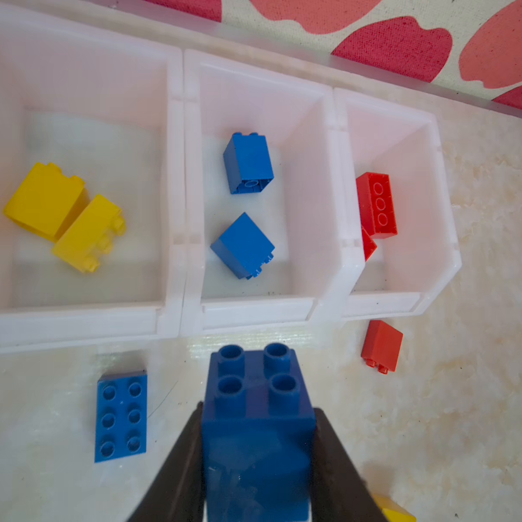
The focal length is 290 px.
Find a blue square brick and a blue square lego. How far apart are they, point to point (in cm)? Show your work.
Blue square brick: pixel (258, 416), depth ≈ 7.5 cm
Blue square lego: pixel (122, 390), depth ≈ 20.2 cm
Difference across the image ≈ 10.6 cm
Depth difference = 20.2 − 7.5 = 12.7 cm
Distance = √(difference across the image² + depth difference²) = √(10.6² + 12.7²) = 16.5 cm
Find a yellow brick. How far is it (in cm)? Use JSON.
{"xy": [49, 200], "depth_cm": 19.2}
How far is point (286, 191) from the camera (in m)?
0.291
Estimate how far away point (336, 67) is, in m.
0.385
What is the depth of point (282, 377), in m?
0.085
